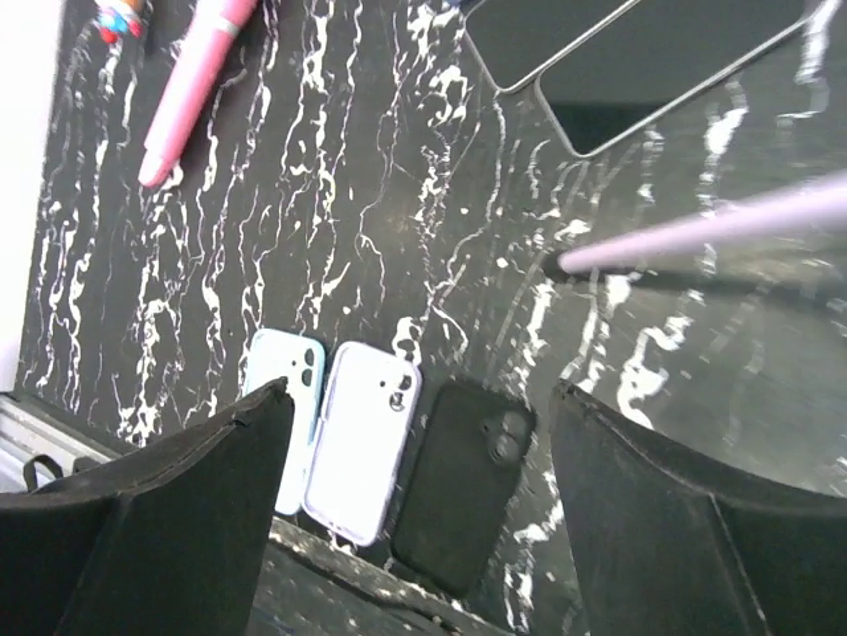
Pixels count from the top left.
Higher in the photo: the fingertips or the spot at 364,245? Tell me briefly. The spot at 364,245 is higher in the photo.
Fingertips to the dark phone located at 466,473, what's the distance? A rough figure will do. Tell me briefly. 24 cm, roughly.
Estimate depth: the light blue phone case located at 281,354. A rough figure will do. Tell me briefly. 45 cm, roughly.
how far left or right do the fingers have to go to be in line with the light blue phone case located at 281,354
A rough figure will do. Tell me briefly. Roughly 12 cm left.
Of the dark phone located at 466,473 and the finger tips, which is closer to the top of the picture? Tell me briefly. The finger tips are closer to the top edge than the dark phone located at 466,473.
